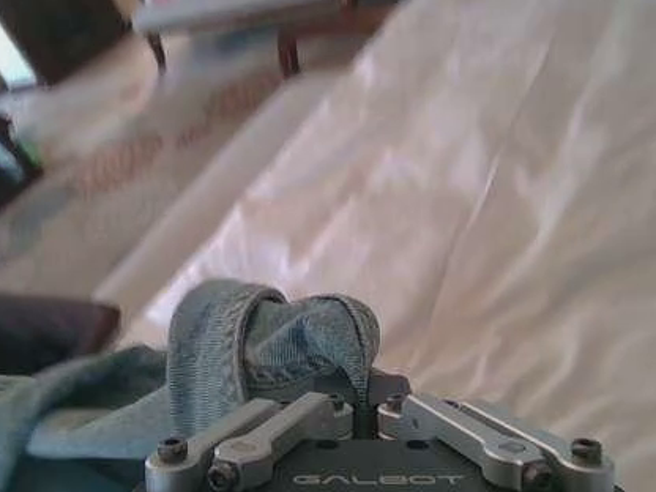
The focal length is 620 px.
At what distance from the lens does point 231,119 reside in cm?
309.1

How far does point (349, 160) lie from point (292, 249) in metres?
0.238

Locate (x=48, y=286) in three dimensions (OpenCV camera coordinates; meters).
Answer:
(-1.115, 0.160, 2.448)

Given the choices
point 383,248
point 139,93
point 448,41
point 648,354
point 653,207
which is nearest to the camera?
point 648,354

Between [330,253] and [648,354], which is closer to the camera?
[648,354]

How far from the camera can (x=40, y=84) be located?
4786 mm

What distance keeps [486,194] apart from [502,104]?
233mm

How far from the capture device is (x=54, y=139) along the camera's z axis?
152.40 inches

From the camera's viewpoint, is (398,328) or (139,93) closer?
(398,328)

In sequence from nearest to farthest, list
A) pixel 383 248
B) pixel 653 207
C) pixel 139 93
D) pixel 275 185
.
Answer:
pixel 653 207, pixel 383 248, pixel 275 185, pixel 139 93

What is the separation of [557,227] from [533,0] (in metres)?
0.741

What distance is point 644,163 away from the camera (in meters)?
0.792

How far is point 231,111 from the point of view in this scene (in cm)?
316.5

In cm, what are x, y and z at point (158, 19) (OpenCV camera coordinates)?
(-106.8, -142.6, 386.6)

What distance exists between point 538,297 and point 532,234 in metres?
0.101

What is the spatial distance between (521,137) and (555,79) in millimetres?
177

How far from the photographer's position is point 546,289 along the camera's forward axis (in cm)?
70.6

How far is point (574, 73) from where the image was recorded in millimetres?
1031

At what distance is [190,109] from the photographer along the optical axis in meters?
3.403

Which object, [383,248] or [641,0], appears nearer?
[383,248]

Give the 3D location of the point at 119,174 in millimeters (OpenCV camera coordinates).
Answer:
(-1041, -358, 3070)

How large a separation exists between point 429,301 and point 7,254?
2.630 meters

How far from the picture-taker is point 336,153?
3.630ft
